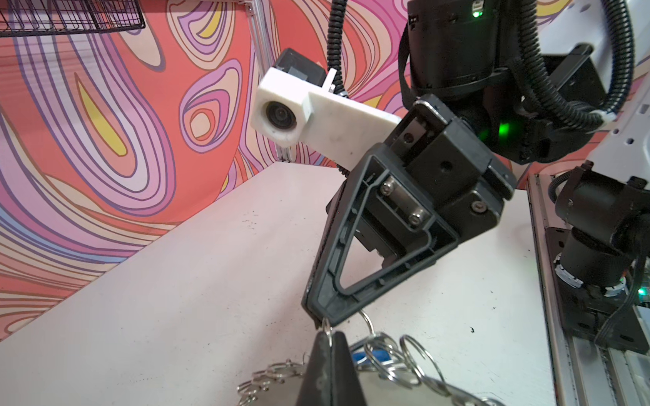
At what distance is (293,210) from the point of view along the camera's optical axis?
2.012 feet

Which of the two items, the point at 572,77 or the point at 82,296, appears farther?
the point at 82,296

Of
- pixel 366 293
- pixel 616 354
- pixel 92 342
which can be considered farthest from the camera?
pixel 92 342

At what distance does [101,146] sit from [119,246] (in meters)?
0.199

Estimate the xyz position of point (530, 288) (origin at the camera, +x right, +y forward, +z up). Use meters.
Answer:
(0.286, 0.355, -0.111)

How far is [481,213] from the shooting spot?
12.4cm

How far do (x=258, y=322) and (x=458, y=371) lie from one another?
0.850 ft

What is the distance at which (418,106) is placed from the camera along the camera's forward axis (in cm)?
12.9

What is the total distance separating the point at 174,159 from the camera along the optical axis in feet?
2.109

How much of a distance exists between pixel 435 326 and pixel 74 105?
0.696 metres

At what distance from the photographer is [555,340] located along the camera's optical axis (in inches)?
11.62

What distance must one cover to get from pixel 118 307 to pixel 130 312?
34mm

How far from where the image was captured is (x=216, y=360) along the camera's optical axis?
0.336 m

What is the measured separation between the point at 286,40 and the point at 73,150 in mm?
567

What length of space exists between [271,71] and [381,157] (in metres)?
0.077

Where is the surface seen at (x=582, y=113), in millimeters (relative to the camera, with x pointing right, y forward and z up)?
(175, 172, 57)

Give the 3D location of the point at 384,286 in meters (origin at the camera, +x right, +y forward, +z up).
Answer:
(0.028, 0.122, -0.037)

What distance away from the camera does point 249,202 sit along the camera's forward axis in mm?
677

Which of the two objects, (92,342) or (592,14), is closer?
(592,14)

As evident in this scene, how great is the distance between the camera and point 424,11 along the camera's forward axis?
16.1 cm

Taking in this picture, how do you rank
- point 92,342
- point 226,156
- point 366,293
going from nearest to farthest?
point 366,293
point 92,342
point 226,156

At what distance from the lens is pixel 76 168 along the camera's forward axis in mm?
495
